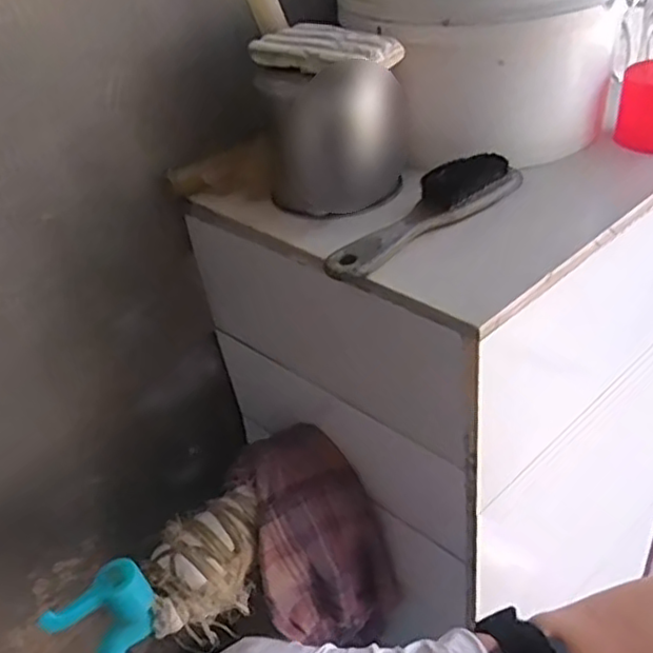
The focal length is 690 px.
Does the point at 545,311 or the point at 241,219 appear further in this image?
the point at 545,311

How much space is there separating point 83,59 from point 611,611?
0.439 metres

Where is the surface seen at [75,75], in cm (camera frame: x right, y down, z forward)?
(-15.8, -15.8, 45.4)

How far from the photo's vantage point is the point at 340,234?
45.4 cm

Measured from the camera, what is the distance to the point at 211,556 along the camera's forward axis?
481 millimetres

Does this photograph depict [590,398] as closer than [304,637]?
No

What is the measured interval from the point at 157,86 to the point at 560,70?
27.2cm

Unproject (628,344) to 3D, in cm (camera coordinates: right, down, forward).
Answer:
(29.8, 1.8, 66.9)

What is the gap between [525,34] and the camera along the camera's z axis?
0.435 meters

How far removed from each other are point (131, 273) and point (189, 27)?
0.177 metres

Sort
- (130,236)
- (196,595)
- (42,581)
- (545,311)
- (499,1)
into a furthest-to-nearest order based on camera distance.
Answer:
1. (545,311)
2. (42,581)
3. (130,236)
4. (196,595)
5. (499,1)

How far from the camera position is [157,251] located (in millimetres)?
535

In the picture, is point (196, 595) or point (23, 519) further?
point (23, 519)

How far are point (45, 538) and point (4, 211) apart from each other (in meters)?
0.274

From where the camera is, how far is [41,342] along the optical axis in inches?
19.87

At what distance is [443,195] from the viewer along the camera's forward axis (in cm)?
43.8

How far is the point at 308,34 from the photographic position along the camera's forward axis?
45.2cm

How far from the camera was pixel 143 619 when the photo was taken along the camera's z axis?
1.506 ft

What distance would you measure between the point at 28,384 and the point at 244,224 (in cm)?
19.6

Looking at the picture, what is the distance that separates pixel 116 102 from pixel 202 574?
0.324 m

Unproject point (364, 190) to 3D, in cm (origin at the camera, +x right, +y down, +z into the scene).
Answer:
(2.7, -9.4, 48.6)

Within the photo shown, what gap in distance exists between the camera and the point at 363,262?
401 millimetres

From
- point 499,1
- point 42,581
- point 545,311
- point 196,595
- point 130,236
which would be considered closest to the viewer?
point 499,1
